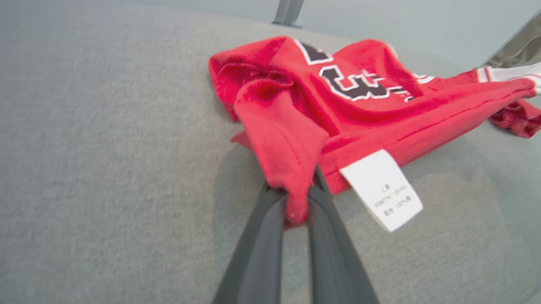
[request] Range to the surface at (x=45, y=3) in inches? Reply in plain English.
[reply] The camera is 10.9 inches from the surface at (x=45, y=3).
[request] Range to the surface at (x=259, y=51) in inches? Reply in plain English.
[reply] The camera is 9.0 inches from the surface at (x=259, y=51).
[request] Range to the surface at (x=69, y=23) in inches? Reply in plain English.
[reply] The camera is 10.2 inches from the surface at (x=69, y=23).
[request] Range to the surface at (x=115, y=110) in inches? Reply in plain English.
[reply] The camera is 8.3 inches from the surface at (x=115, y=110).
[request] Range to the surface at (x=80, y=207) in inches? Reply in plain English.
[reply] The camera is 6.5 inches from the surface at (x=80, y=207).
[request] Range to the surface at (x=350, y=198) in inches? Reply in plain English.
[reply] The camera is 8.8 inches from the surface at (x=350, y=198).
